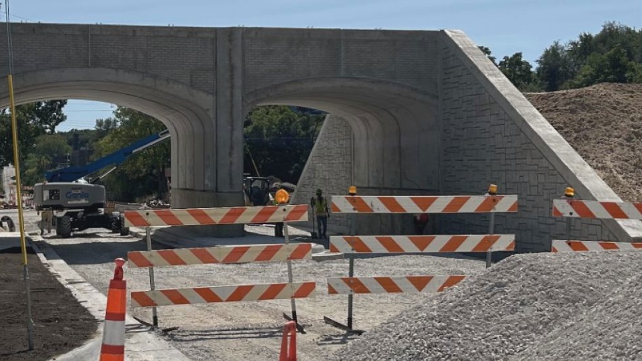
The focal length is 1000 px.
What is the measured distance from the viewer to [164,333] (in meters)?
11.9

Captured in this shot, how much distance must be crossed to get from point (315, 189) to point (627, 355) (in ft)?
132

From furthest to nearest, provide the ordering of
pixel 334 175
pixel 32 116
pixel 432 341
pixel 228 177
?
pixel 32 116, pixel 334 175, pixel 228 177, pixel 432 341

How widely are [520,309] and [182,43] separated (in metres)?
22.6

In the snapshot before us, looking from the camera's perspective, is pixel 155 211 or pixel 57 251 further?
pixel 57 251

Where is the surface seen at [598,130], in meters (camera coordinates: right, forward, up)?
(8.06, 30.27, 1.49)

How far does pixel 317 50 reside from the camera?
3113 cm

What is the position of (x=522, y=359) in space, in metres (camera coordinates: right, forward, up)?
(1.45, 7.54, -1.29)

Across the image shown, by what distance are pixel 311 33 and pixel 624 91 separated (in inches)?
431

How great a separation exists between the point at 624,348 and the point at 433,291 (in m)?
6.42

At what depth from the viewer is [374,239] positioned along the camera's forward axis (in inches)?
486

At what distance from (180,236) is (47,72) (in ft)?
22.7

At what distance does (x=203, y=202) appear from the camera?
33.1 m

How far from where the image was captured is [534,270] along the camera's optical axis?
30.8 feet

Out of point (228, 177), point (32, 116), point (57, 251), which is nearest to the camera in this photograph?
point (57, 251)

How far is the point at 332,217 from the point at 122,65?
14167 millimetres

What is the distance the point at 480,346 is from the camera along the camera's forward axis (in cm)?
810

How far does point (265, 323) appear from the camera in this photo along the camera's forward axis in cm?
1270

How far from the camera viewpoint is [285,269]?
1987 cm

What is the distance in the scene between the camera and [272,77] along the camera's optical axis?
30950 millimetres

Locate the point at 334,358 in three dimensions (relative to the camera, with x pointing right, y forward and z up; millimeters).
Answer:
(109, 8844, -1544)

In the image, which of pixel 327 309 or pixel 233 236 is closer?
pixel 327 309

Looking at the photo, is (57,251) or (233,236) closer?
(57,251)
